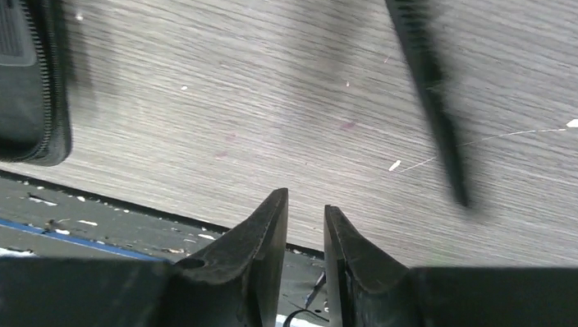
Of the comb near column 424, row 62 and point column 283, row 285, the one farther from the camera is point column 283, row 285.
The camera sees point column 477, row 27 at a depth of thirteen centimetres.
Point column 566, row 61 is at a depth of thirteen centimetres.
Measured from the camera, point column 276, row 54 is fifteen centimetres away.
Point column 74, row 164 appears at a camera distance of twenty-three centimetres.
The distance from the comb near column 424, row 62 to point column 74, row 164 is twenty-one centimetres.
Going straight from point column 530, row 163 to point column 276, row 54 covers thirteen centimetres.
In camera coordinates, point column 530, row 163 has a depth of seventeen centimetres.
